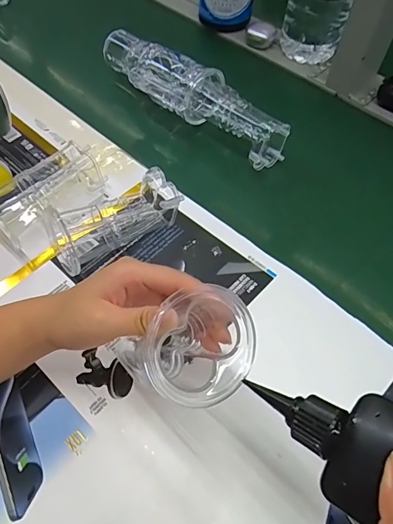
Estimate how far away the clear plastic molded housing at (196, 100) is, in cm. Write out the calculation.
Opposite edges: (106, 37), (284, 158)
Actual size ~ 28.1 cm
Size in the image = sqrt((284 - 106)**2 + (158 - 37)**2) = 215 px
Focal length ~ 410 px
Distance from the camera = focal length * actual size / size in the image = 410 * 28.1 / 215 = 53.6 cm
